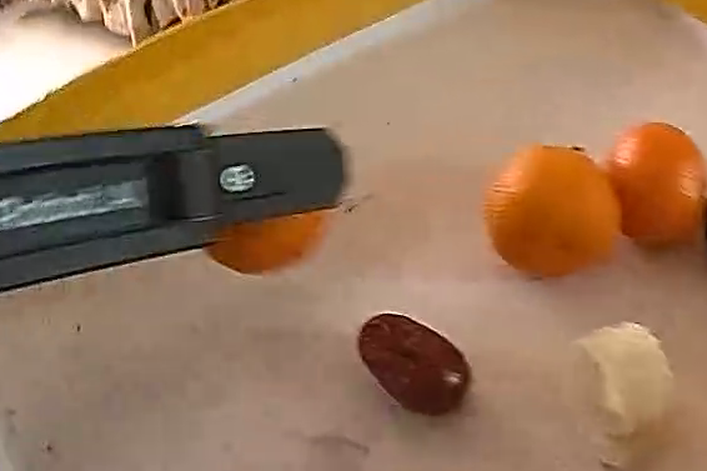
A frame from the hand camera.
The red date is roughly 19 mm across.
The actual length of the red date is close to 32 mm.
Looking through the camera, the red date is about 182 mm away.
